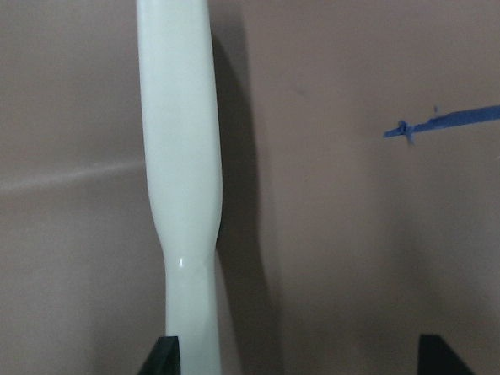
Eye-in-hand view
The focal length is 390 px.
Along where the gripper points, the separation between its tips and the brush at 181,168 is 1.8 inches.
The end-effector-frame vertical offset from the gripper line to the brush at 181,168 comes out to 2.8 inches up.
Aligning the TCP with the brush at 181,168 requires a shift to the left.
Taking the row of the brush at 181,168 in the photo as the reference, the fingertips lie below it.
